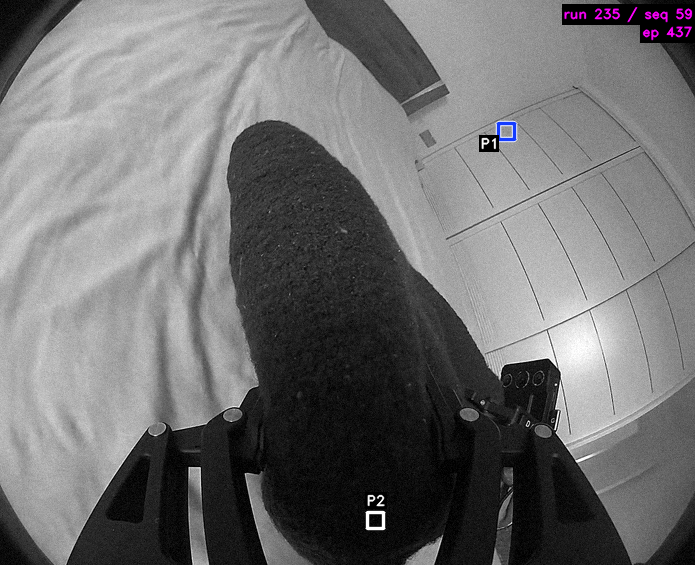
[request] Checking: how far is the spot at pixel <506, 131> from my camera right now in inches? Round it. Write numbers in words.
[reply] sixty-two inches
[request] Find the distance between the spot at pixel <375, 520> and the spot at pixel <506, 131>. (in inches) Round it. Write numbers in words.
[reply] ninety-five inches
